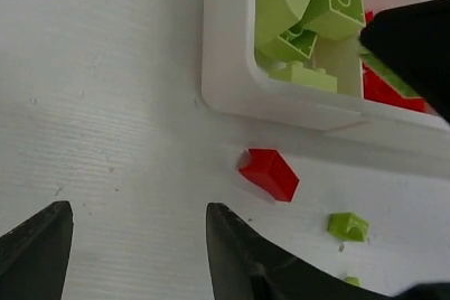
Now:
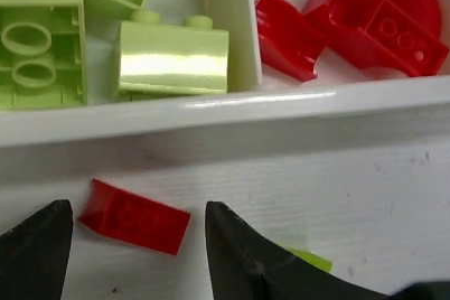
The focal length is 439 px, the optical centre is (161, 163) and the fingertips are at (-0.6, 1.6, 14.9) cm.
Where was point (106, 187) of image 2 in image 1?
[268, 151]
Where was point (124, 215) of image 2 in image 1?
[276, 169]
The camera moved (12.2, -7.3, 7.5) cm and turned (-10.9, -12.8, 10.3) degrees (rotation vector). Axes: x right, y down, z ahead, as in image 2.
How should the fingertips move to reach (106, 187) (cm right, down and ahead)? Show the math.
Match in image 1: (268, 151)
Lens distortion: small
Corrected for the turn = (268, 151) rotated by (10.9, 12.8, -10.3) degrees = (372, 30)
Shift in x = 372 - 106 = 266 px
Pixels from centre = 372 - 161 = 211 px
Depth = (focal length · move right - pixels from centre · move ahead) / shift = (439 · 12.2 - 211 · 7.5) / 266 = (5355.8 - 1582.5) / 266 = 3773.3 / 266 = 14.2 cm
Right of the camera = (x - centre x) · depth / focal length = (106 - 161) · 14.2 / 439 = -1.8 cm
Down from the camera = (y - centre y) · depth / focal length = (187 - 163) · 14.2 / 439 = 0.8 cm
From the fingertips = (right, down, depth) - fingertips = (-1.8, 0.8, 14.2) - (-0.6, 1.6, 14.9) = (-1.2, -0.8, -0.7) cm
Would the fingertips close on that exact spot? maybe
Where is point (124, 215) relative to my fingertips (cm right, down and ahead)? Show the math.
Match in image 1: (276, 169)
Lens distortion: small
Corrected for the turn = (276, 169) rotated by (10.9, 12.8, -10.3) degrees = (384, 49)
Shift in x = 384 - 124 = 260 px
Pixels from centre = 384 - 161 = 223 px
Depth = (focal length · move right - pixels from centre · move ahead) / shift = (439 · 12.2 - 223 · 7.5) / 260 = (5355.8 - 1672.5) / 260 = 3683.3 / 260 = 14.2 cm
Right of the camera = (x - centre x) · depth / focal length = (124 - 161) · 14.2 / 439 = -1.2 cm
Down from the camera = (y - centre y) · depth / focal length = (215 - 163) · 14.2 / 439 = 1.7 cm
From the fingertips = (right, down, depth) - fingertips = (-1.2, 1.7, 14.2) - (-0.6, 1.6, 14.9) = (-0.6, 0.1, -0.7) cm
Would the fingertips close on that exact spot? yes
